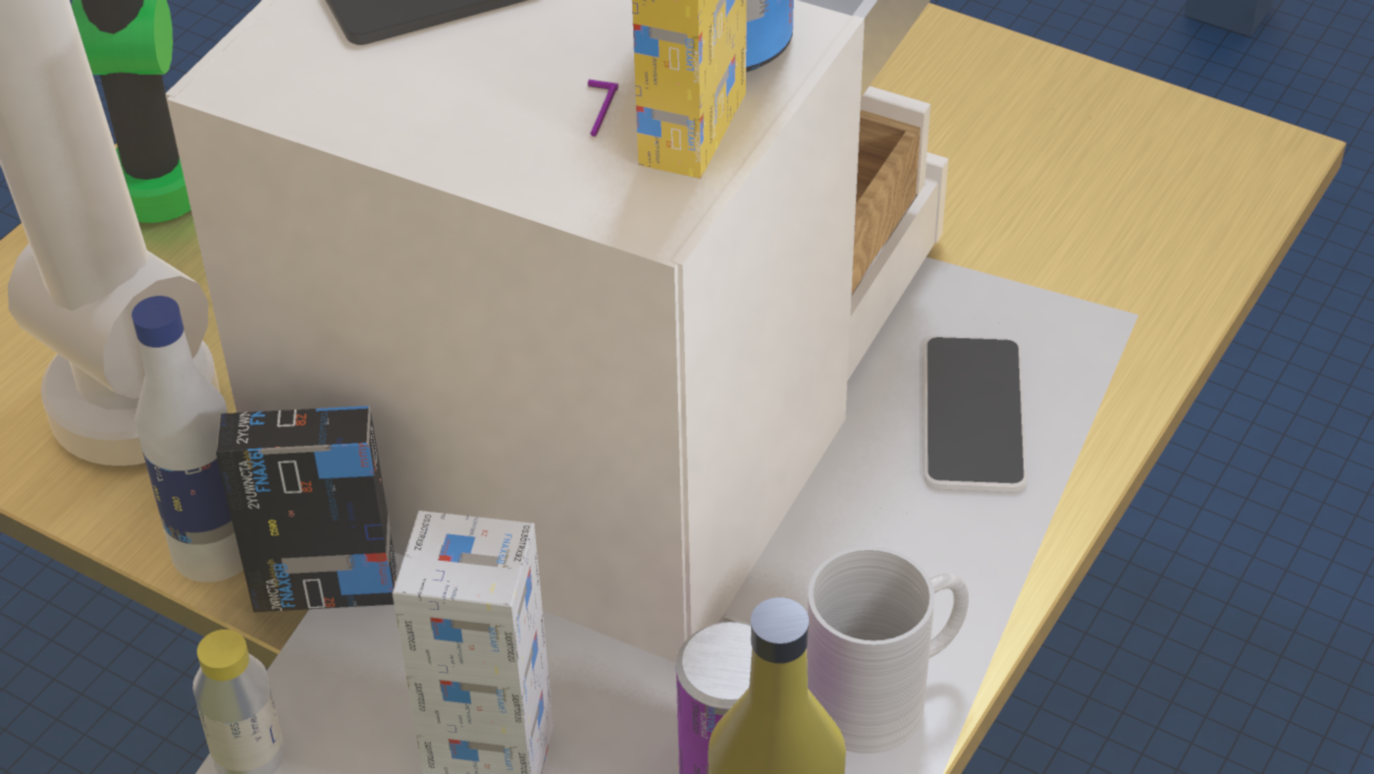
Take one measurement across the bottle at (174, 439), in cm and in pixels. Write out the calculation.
Actual span ≈ 5.0 cm
Edges: (141, 443), (217, 435)
Apparent span = sqrt((217 - 141)^2 + (443 - 435)^2) = 76 px
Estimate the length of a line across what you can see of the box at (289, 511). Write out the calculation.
Actual span ≈ 10.3 cm
Edges: (232, 521), (384, 496)
Apparent span = sqrt((384 - 232)^2 + (521 - 496)^2) = 154 px
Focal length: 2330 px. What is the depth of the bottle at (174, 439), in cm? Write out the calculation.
Depth = focal length * actual span / apparent span = 2330 * 5.0 / 76 = 153.3 cm
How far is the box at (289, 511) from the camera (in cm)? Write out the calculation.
Depth = focal length * actual span / apparent span = 2330 * 10.3 / 154 = 155.8 cm
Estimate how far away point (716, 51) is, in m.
1.321
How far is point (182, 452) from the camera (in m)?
1.523
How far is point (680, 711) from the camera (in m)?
1.426
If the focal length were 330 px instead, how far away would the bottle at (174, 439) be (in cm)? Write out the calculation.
Depth = focal length * actual span / apparent span = 330 * 5.0 / 76 = 21.7 cm
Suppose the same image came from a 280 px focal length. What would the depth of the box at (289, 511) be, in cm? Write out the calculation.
Depth = focal length * actual span / apparent span = 280 * 10.3 / 154 = 18.7 cm
